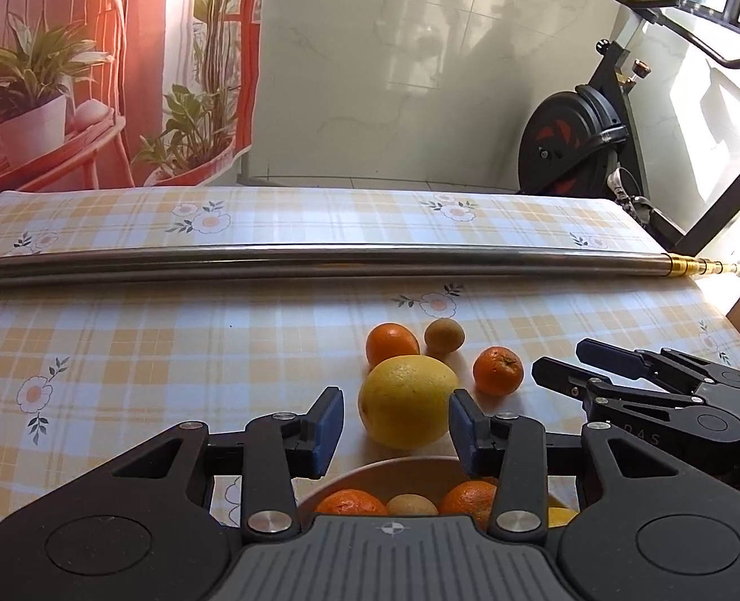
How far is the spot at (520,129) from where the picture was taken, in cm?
Measured from the camera, the spot at (520,129) is 147.6 cm away.

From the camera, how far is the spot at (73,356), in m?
The spot at (73,356) appears at a camera distance of 0.247 m.

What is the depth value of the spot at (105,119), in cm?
The spot at (105,119) lies at roughly 60.8 cm from the camera.

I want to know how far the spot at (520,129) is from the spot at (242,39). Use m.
The distance of the spot at (520,129) from the spot at (242,39) is about 1.082 m.

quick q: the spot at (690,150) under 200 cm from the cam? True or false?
True

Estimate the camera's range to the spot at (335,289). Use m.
From the viewpoint of this photo, the spot at (335,289) is 0.342 m away.

